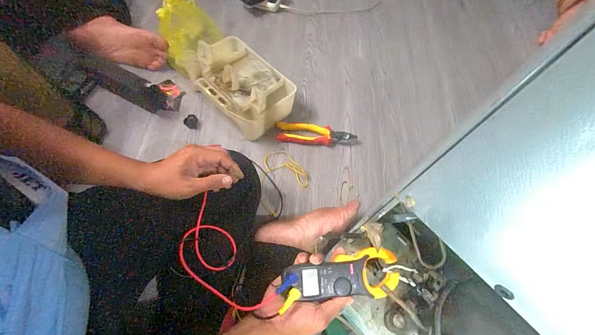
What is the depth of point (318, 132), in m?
0.693
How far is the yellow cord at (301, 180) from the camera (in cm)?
63.7
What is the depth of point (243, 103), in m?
0.658
